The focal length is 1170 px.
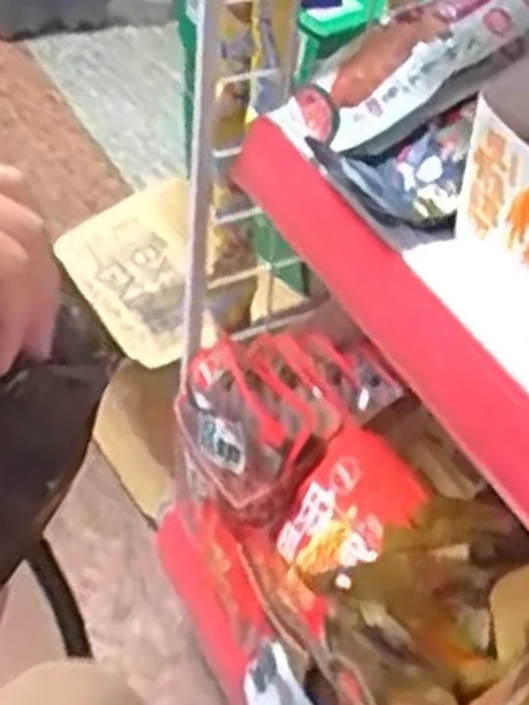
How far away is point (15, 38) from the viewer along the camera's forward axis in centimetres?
152.9

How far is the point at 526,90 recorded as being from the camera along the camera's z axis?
1.941 ft

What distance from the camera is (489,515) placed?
64.3cm

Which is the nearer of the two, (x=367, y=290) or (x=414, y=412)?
(x=367, y=290)

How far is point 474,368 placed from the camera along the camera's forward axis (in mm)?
524

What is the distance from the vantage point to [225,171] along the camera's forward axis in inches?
28.83

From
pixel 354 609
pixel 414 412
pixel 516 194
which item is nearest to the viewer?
pixel 516 194

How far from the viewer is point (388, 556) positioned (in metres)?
0.626

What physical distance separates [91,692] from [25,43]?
1.287m

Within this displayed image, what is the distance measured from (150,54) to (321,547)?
0.986 meters

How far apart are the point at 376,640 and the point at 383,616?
0.046ft

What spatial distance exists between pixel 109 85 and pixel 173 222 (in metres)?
0.567

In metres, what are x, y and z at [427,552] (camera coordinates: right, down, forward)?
(0.086, 0.104, 0.628)

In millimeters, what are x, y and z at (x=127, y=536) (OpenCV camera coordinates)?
(-106, 142, 964)

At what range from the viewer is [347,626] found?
64.1 cm

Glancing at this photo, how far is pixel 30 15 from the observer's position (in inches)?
61.08

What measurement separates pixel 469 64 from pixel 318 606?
1.004ft

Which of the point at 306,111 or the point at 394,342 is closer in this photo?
the point at 394,342

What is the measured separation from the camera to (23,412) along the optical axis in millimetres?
460

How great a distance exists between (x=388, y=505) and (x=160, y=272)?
0.302 m

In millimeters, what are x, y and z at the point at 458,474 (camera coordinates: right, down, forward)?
(124, 78, 755)

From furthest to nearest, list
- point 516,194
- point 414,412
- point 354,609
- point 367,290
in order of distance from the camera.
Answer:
point 414,412 > point 354,609 > point 367,290 > point 516,194

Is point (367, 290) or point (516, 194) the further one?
point (367, 290)
